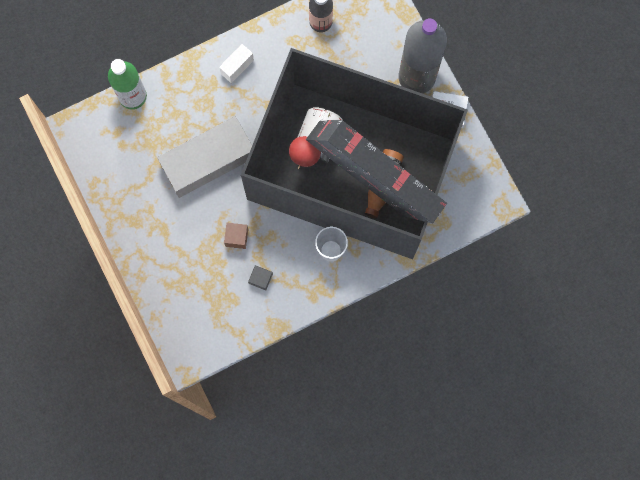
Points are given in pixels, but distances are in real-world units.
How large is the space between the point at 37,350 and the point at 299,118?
51.75 inches

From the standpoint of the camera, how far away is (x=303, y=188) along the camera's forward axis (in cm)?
263.1

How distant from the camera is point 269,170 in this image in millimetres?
2640

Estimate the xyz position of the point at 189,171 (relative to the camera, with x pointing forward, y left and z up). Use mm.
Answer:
(2578, 291, 153)

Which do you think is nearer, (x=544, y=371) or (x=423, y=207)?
(x=423, y=207)

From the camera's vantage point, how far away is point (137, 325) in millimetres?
2425

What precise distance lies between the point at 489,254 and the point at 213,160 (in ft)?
4.13

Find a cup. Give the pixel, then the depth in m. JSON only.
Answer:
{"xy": [331, 243], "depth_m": 2.605}

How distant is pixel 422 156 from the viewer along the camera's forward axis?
264.7 cm

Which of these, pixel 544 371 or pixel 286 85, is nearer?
pixel 286 85

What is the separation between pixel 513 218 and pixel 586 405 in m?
1.07

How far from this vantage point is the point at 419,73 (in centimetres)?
254.2

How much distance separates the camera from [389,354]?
3498mm

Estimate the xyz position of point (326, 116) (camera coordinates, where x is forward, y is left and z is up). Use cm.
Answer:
(257.5, -1.4, 27.5)

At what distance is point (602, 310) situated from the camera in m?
3.53

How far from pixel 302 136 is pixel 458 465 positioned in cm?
135.8

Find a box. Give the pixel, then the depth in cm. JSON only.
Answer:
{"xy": [376, 170], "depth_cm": 233.6}

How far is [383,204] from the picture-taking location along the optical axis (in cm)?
259.3

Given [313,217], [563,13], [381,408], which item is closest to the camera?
[313,217]
